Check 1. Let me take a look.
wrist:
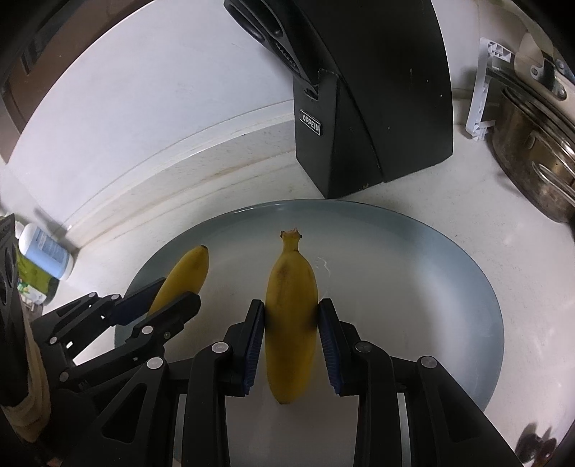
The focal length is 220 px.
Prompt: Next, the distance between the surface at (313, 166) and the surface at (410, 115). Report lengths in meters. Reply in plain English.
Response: distance from the surface at (313, 166) to the surface at (410, 115) is roughly 0.104 meters

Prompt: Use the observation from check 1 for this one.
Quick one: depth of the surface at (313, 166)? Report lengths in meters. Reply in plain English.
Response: Measured from the camera, the surface at (313, 166) is 0.204 meters away.

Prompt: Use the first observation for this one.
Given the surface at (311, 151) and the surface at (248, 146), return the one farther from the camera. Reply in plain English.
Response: Between the surface at (311, 151) and the surface at (248, 146), the one lying at greater depth is the surface at (248, 146).

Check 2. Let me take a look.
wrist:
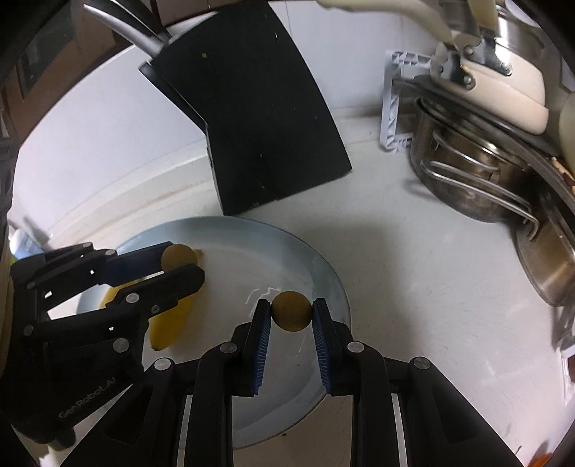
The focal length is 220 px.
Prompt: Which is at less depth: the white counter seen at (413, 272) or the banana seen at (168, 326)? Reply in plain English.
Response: Between the white counter seen at (413, 272) and the banana seen at (168, 326), the one closer to the camera is the banana.

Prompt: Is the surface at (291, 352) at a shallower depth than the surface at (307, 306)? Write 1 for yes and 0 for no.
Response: 0

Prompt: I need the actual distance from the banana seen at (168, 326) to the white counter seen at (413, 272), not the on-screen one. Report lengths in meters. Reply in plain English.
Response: The banana seen at (168, 326) and the white counter seen at (413, 272) are 0.224 meters apart.

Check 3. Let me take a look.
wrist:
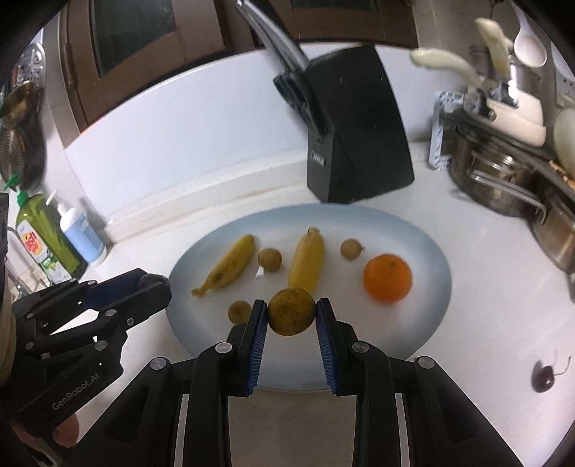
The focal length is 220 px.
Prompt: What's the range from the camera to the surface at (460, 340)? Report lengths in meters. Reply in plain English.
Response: The surface at (460, 340) sits 0.151 meters from the camera.

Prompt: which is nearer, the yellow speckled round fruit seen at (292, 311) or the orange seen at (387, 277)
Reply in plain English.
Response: Of the yellow speckled round fruit seen at (292, 311) and the orange seen at (387, 277), the camera is closer to the yellow speckled round fruit.

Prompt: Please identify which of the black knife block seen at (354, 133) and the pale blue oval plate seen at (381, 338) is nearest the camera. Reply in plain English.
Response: Of the black knife block seen at (354, 133) and the pale blue oval plate seen at (381, 338), nearest the camera position is the pale blue oval plate.

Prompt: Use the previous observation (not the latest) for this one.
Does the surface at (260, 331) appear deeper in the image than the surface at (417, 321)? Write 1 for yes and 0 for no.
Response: 0

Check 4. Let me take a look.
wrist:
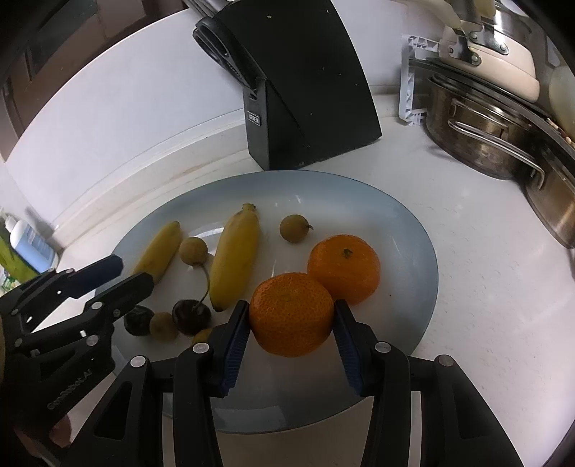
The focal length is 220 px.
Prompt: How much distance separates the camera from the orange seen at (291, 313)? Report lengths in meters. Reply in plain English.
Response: The orange seen at (291, 313) is at a depth of 0.096 meters.

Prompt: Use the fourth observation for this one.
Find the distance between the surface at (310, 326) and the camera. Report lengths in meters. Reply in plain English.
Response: Seen from the camera, the surface at (310, 326) lies at a depth of 0.095 meters.

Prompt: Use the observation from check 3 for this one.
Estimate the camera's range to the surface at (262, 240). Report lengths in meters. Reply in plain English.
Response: Seen from the camera, the surface at (262, 240) lies at a depth of 0.286 meters.

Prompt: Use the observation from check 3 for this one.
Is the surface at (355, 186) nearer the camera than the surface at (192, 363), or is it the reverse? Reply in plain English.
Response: Between the surface at (192, 363) and the surface at (355, 186), the nearer to the camera turns out to be the surface at (192, 363).

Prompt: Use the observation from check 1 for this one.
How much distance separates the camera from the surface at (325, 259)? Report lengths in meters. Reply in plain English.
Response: The surface at (325, 259) lies at roughly 0.169 meters from the camera.

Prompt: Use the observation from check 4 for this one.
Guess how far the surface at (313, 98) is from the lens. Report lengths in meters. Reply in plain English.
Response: The distance between the camera and the surface at (313, 98) comes out to 0.192 meters.

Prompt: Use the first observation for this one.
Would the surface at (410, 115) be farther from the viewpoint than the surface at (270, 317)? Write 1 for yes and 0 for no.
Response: 1

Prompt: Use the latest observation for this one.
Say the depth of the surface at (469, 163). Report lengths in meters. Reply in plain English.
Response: The scene depth at the surface at (469, 163) is 0.223 meters.

